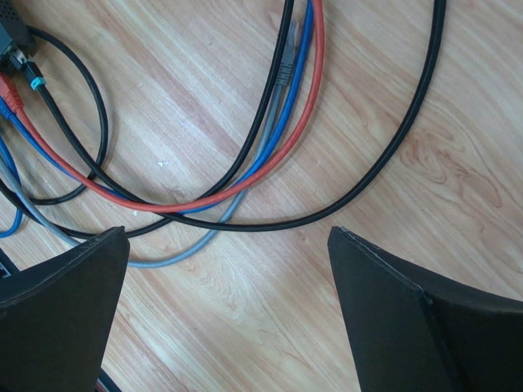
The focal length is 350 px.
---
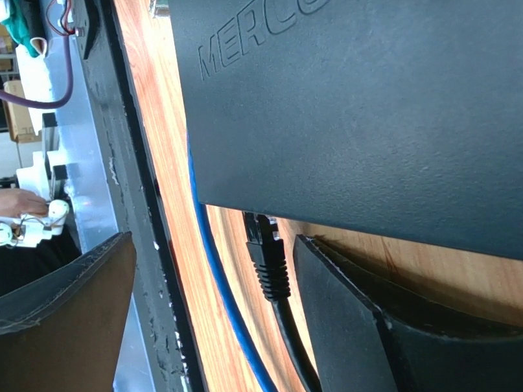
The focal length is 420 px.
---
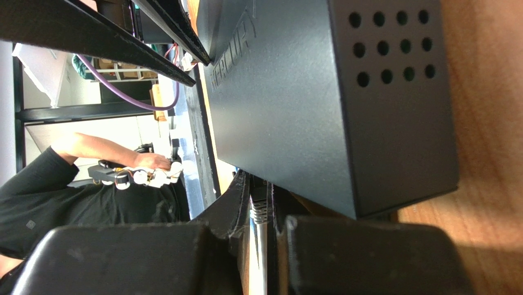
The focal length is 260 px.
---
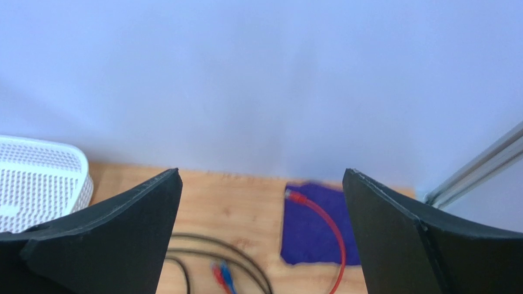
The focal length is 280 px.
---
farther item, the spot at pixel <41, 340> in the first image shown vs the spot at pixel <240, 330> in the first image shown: the spot at pixel <240, 330> in the first image shown
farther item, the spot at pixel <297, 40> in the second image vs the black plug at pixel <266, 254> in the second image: the black plug at pixel <266, 254> in the second image
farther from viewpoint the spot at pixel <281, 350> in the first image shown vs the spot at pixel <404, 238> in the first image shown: the spot at pixel <281, 350> in the first image shown
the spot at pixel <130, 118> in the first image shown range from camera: 11.5 in
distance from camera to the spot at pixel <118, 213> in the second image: 16.5 in
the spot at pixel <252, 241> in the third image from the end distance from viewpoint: 6.0 in
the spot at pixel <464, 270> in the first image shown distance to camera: 10.2 in
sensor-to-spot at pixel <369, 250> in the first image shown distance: 4.4 in
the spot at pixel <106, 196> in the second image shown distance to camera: 17.8 in
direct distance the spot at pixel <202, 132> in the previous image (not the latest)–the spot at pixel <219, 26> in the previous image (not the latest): 11.4 in
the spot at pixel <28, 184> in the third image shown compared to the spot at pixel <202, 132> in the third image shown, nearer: the spot at pixel <202, 132> in the third image shown
